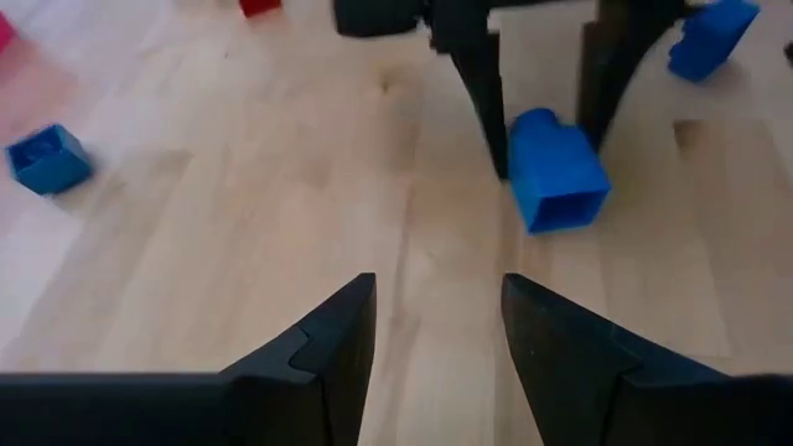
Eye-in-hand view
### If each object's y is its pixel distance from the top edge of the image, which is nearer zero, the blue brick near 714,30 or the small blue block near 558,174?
The blue brick

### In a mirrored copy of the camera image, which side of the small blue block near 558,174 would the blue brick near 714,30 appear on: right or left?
Left

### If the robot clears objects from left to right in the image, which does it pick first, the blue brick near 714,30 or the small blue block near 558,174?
The small blue block

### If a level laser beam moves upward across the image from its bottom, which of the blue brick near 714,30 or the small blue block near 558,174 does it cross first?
The small blue block

